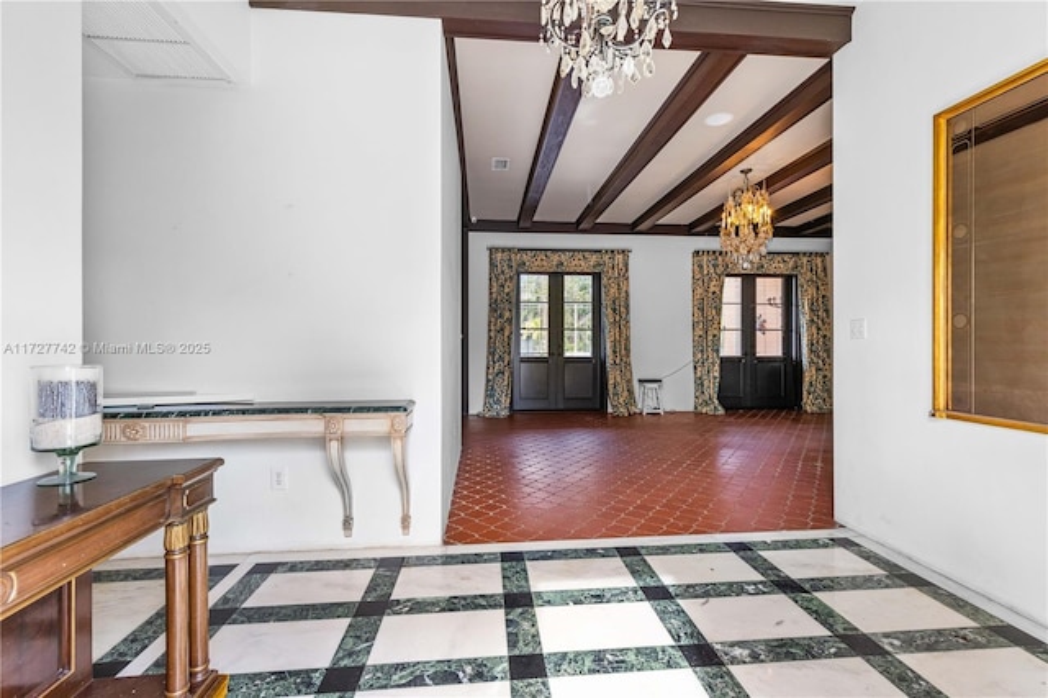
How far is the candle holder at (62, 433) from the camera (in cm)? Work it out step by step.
Edge pixels: (65, 365), (65, 486)
Actual size ≈ 31.7 cm
Apparent size = 486 − 365 = 121 px
Focal length ≈ 500 px
Distance from the camera = focal length × actual size ÷ apparent size = 500 × 31.7 ÷ 121 = 131.0 cm
